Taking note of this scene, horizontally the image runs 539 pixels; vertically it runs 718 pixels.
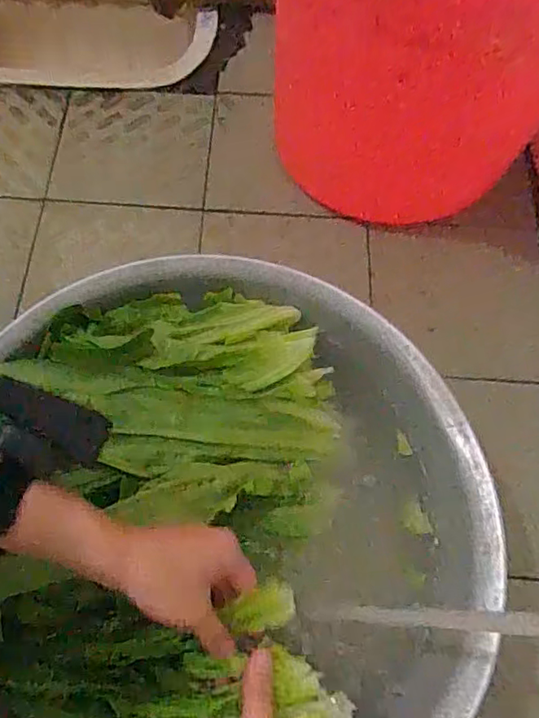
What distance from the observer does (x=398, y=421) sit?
484 mm

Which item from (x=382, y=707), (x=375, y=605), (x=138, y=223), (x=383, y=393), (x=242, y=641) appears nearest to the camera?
(x=242, y=641)

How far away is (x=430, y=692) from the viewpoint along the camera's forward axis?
39.9cm

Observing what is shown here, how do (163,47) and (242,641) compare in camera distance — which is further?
(163,47)

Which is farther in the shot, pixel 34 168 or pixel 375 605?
pixel 34 168

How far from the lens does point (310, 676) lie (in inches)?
13.98

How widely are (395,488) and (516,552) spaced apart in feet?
0.576

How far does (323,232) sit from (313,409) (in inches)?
11.20

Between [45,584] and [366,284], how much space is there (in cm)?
47.4

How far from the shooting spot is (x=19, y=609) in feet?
1.200

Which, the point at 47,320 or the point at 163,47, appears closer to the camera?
the point at 47,320

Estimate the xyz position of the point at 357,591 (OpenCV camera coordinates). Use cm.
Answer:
(6.7, 18.4, 44.1)

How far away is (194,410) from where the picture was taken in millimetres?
451

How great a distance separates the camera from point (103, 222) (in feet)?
2.221

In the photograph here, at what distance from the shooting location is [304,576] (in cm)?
44.3

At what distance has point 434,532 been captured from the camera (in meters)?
0.456

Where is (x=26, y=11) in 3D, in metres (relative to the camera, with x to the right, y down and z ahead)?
(-0.416, -0.587, 0.922)

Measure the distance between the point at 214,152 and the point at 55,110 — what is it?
23.0 centimetres

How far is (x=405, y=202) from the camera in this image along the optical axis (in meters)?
0.863

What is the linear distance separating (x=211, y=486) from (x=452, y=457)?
0.636ft

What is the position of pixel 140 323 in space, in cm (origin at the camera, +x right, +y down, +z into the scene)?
(-11.5, -3.0, 48.0)

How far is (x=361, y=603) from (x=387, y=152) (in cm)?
60.5

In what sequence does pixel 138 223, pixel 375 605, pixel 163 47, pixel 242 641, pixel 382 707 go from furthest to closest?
pixel 163 47 > pixel 138 223 > pixel 375 605 > pixel 382 707 > pixel 242 641
